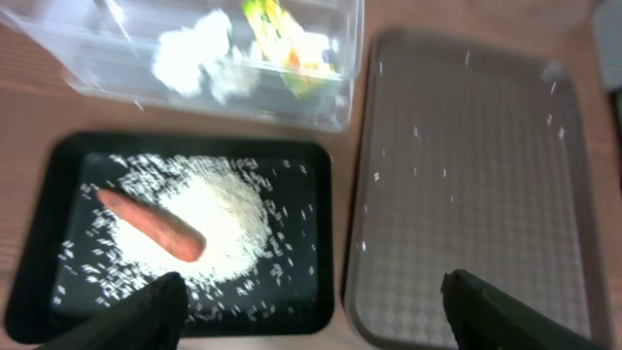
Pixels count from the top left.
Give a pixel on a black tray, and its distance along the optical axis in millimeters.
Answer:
<306, 194>, 357 millimetres
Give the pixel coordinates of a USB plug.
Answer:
not in this picture
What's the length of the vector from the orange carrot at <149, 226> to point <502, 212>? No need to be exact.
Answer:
399 millimetres
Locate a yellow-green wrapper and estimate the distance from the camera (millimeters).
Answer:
<277, 28>, 367 millimetres
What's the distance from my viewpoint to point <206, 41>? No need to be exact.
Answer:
369 millimetres
